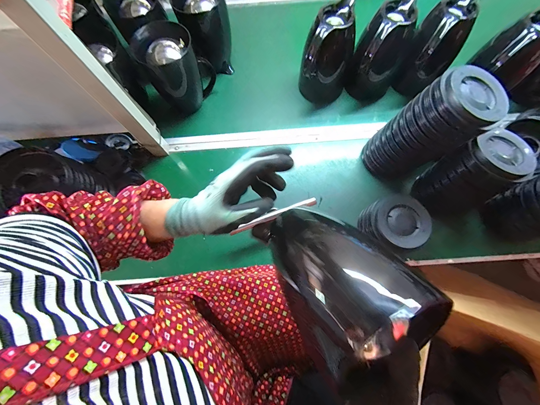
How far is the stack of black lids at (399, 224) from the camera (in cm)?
50.6
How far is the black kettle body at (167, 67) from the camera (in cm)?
60.5
